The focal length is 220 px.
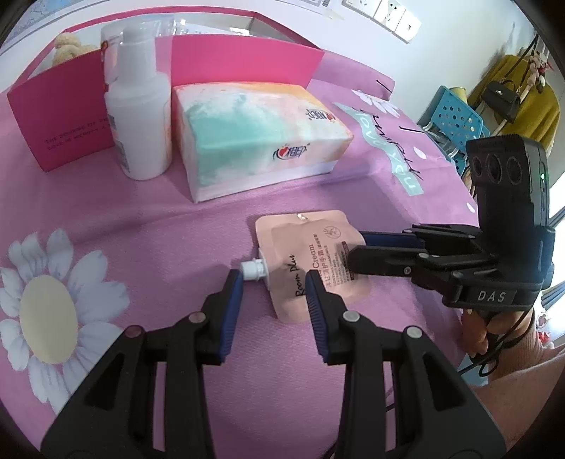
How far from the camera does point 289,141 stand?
0.427 feet

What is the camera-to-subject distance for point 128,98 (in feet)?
0.282

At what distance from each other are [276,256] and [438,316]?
0.590ft

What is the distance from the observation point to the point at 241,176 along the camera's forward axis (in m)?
0.136

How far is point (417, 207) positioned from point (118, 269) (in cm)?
30.3

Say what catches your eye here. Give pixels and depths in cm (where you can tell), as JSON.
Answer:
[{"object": "plush toy", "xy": [65, 49]}, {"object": "pink box", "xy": [64, 117]}, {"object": "white pump bottle", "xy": [140, 117], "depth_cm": 9.9}, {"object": "soft tissue pack", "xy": [254, 131], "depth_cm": 11.8}, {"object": "pink hand cream pouch", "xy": [304, 254], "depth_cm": 13.4}]

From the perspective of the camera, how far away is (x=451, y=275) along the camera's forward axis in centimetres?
8.0

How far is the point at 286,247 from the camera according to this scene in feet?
0.445

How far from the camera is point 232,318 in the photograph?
0.283 ft

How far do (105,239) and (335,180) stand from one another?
7.69 inches

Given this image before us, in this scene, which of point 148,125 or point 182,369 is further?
point 148,125

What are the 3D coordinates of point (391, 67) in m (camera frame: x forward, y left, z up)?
(0.409, -0.317, 0.415)

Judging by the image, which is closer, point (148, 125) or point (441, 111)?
point (148, 125)

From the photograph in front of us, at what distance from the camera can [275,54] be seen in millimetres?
147

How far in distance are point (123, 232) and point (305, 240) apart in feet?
0.393

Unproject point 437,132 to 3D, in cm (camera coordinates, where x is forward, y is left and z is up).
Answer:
(62.7, -65.0, 35.5)

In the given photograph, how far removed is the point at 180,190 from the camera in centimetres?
14.5

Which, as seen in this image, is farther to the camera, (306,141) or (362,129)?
(362,129)
